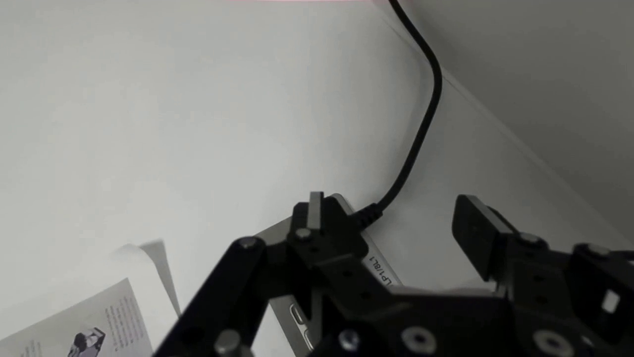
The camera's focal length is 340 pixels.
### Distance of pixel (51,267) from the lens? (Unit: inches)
9.5 inches

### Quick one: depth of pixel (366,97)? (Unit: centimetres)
32.9 centimetres

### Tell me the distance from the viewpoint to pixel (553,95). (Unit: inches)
10.0 inches

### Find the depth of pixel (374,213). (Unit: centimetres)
25.2 centimetres

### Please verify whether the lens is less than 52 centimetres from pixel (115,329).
Yep

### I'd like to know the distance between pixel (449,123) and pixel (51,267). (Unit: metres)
0.341 metres

